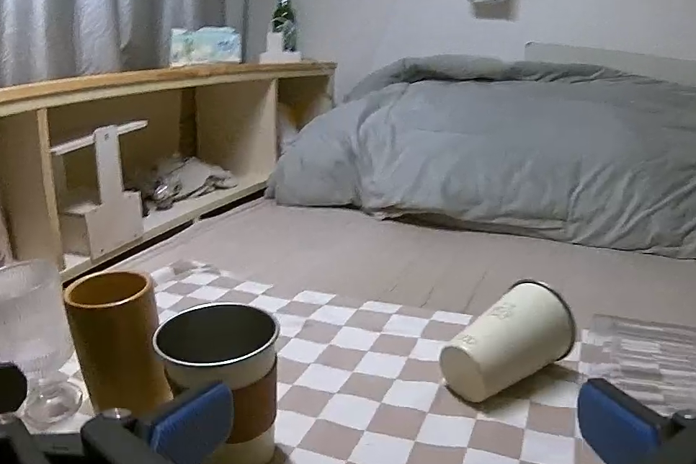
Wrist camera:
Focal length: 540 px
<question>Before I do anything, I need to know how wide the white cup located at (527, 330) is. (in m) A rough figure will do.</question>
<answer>About 0.07m.</answer>
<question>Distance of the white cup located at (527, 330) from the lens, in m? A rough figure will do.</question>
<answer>About 0.44m.</answer>
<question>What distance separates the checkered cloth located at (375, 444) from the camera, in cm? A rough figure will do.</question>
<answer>About 38cm.</answer>
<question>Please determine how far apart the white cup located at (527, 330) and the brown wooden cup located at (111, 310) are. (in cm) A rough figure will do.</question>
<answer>About 32cm.</answer>
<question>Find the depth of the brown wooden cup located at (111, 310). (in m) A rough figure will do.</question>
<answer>About 0.32m.</answer>
